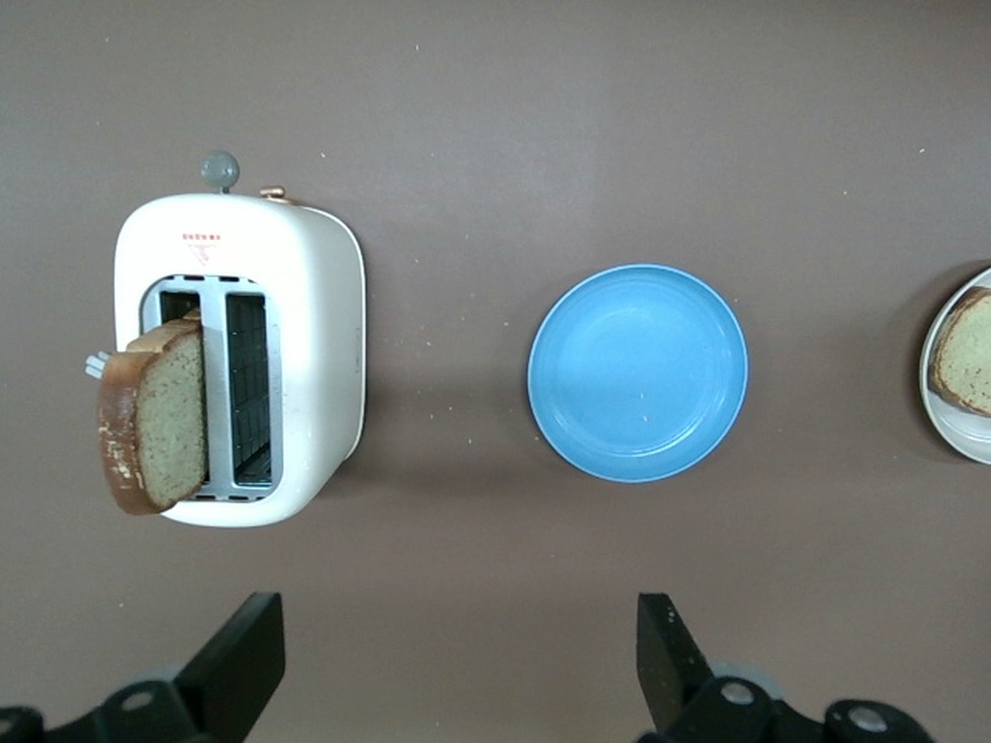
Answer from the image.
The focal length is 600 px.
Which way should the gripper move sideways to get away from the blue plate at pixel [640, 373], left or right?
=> Left.
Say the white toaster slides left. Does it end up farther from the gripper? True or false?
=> True.
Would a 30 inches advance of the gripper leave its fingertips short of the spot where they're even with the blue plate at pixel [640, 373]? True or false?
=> False.
